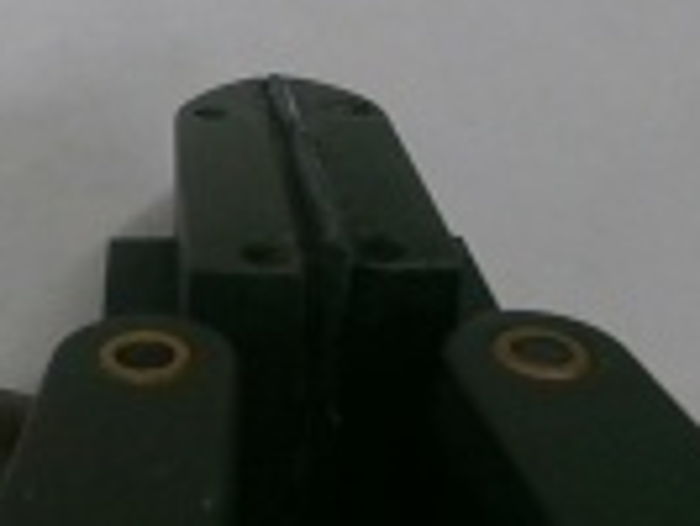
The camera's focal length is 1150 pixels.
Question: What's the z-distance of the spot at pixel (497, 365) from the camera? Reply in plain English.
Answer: The spot at pixel (497, 365) has a depth from the camera of 74 millimetres.

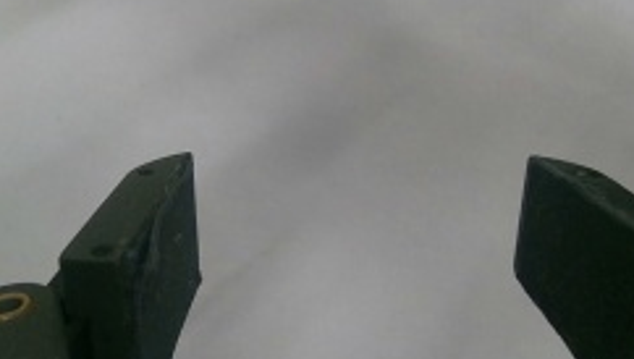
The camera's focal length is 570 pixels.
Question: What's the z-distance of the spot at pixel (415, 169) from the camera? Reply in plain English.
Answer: The spot at pixel (415, 169) has a depth from the camera of 197 millimetres.

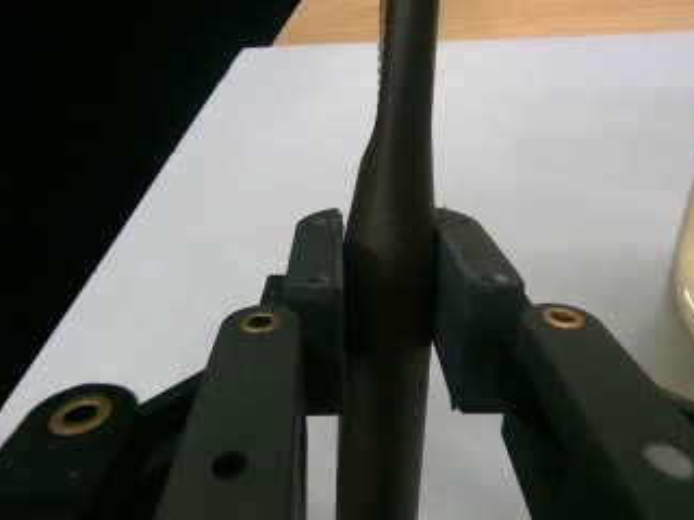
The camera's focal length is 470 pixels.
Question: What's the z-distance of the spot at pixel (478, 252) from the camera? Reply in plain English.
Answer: The spot at pixel (478, 252) has a depth from the camera of 88 millimetres.

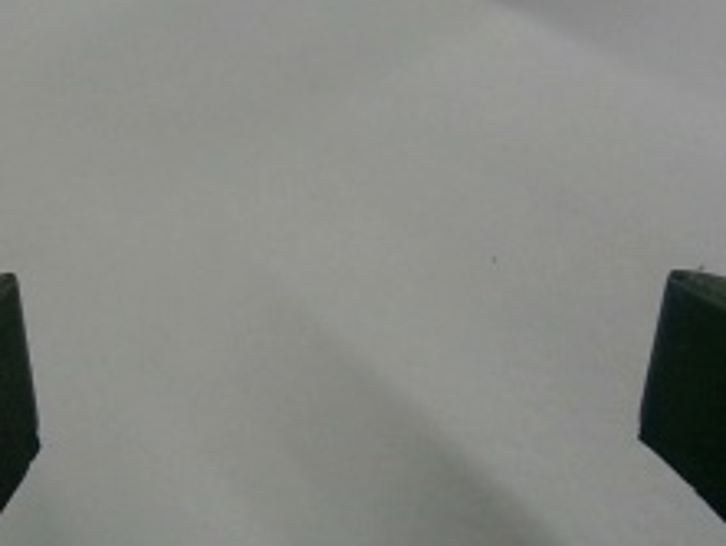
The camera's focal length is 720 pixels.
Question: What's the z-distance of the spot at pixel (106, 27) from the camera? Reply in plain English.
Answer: The spot at pixel (106, 27) has a depth from the camera of 249 millimetres.

